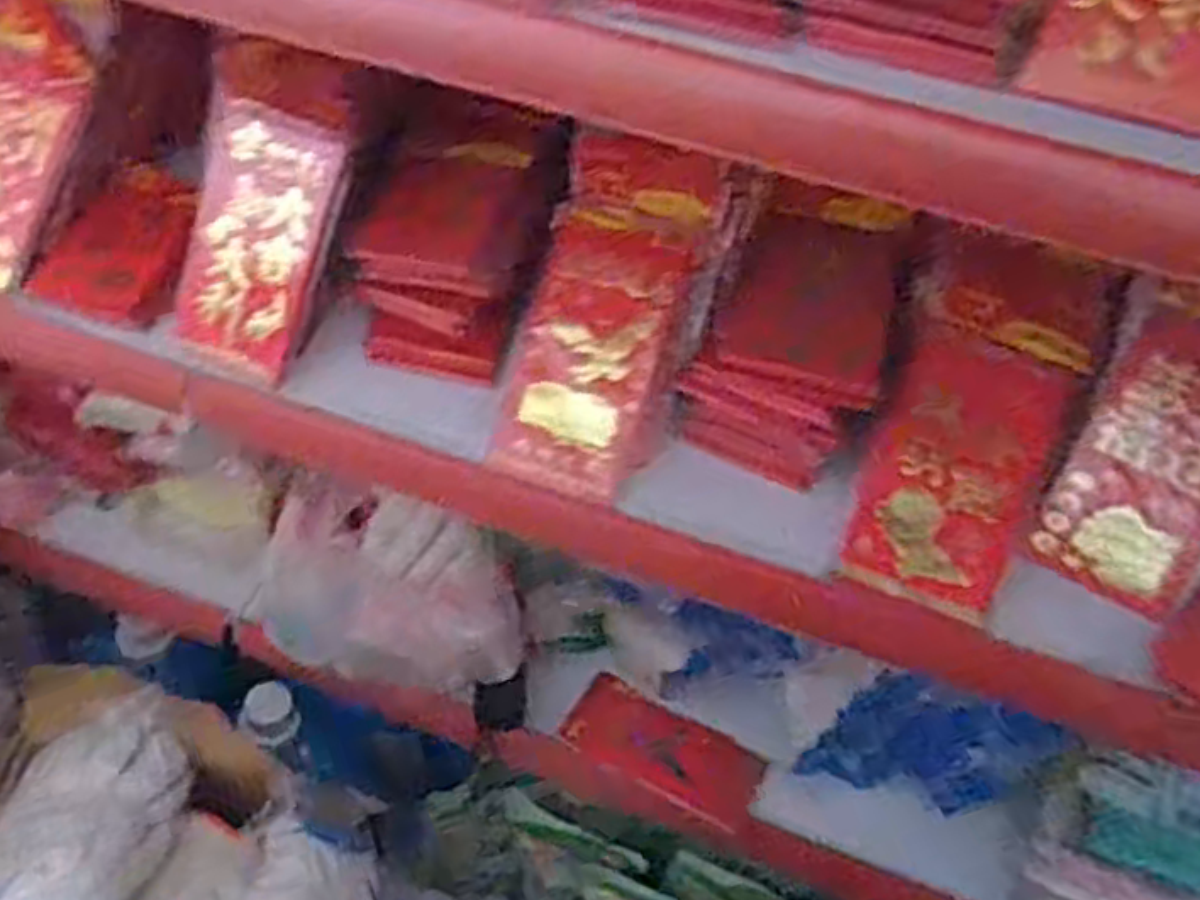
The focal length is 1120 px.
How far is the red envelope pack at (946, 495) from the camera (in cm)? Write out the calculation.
Edges: (1006, 350), (901, 598)
Real span ≈ 16.3 cm
Span in the image = √((1006 − 901)² + (598 − 350)²) = 269 px
Depth = focal length × real span / span in the image = 1120 × 16.3 / 269 = 67.9 cm
